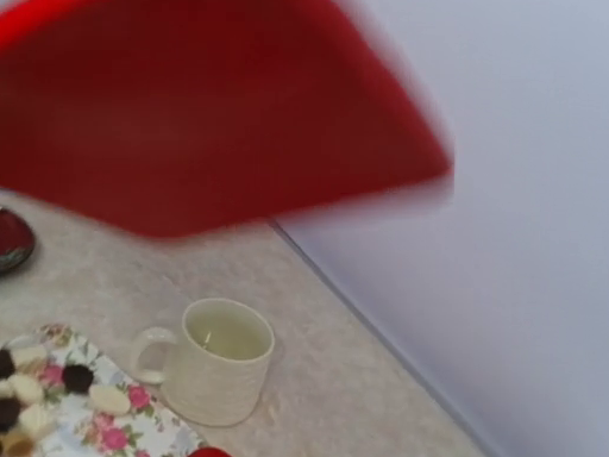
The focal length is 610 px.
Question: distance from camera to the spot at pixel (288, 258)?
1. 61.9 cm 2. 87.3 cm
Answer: 2. 87.3 cm

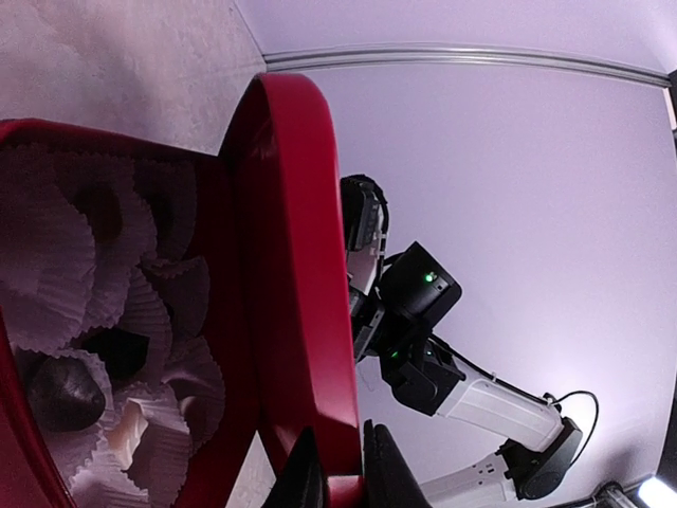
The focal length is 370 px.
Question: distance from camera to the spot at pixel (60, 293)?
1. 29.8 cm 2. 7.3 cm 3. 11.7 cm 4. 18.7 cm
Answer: 3. 11.7 cm

